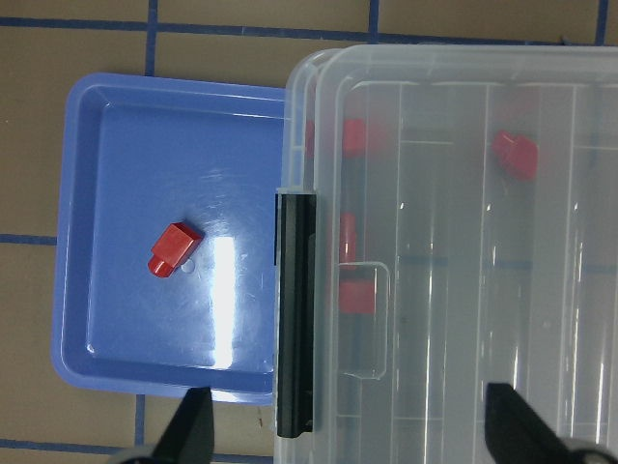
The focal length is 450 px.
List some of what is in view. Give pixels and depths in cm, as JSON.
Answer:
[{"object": "red block", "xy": [175, 247], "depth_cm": 45.9}]

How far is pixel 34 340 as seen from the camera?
49.6 cm

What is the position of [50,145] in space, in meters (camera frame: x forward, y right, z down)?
(0.484, -0.282, -0.096)

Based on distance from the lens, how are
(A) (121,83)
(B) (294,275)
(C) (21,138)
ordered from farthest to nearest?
(C) (21,138)
(A) (121,83)
(B) (294,275)

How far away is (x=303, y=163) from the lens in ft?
1.034

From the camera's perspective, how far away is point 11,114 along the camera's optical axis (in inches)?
19.00

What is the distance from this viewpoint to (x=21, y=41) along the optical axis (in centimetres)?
47.8

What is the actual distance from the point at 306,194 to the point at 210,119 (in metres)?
0.218

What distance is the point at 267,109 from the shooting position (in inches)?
18.31

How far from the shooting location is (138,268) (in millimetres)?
488

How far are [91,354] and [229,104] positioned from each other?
1.017ft

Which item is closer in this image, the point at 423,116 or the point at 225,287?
the point at 423,116

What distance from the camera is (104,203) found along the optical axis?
485 mm

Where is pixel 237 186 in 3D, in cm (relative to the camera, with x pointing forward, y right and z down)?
(48.2, -8.0, -5.1)

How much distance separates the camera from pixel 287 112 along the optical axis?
31.7 cm

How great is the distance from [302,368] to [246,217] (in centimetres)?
21.1

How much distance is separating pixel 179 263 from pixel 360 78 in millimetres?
267

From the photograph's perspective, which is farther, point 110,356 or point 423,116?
point 110,356
